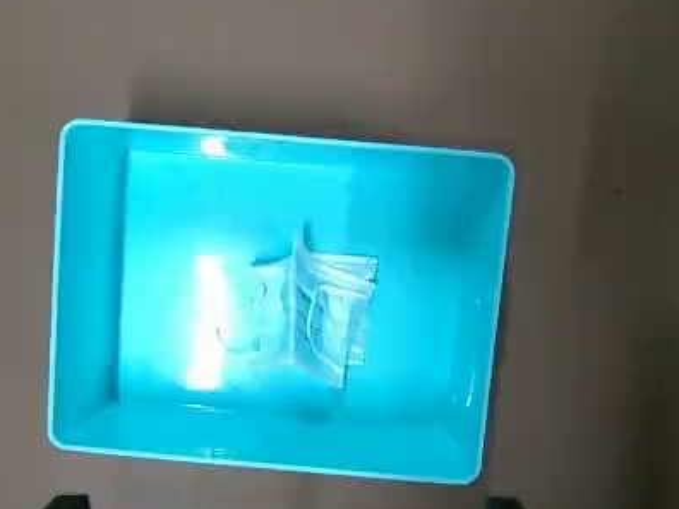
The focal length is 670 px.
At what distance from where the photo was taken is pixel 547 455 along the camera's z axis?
58.4 centimetres

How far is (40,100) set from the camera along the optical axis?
56.8 cm

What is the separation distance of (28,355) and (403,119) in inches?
15.24

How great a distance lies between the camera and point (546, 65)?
1.872 feet

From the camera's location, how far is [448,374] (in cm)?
58.1

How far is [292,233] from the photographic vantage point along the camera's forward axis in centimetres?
57.7

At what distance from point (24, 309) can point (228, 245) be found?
0.189 metres

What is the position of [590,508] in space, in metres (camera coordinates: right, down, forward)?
(0.225, 0.228, 0.586)

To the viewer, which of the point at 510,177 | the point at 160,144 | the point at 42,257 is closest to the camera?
the point at 510,177

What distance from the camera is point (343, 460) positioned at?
0.497m

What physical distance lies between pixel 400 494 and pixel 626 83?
405 millimetres

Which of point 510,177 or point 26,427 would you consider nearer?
point 510,177

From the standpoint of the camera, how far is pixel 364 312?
578mm

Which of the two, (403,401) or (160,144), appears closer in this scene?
(160,144)

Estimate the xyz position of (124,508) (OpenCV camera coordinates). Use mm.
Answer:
(-194, 229, 583)

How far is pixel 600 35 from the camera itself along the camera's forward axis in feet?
1.869

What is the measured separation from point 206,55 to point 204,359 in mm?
260

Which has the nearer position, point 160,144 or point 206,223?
point 160,144

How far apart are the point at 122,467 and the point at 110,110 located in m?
0.313

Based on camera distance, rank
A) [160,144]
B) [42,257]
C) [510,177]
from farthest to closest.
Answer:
1. [42,257]
2. [160,144]
3. [510,177]

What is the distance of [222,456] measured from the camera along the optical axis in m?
0.486

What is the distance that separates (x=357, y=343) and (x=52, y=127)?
321 millimetres

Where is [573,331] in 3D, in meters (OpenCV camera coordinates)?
(0.204, 0.068, 0.580)
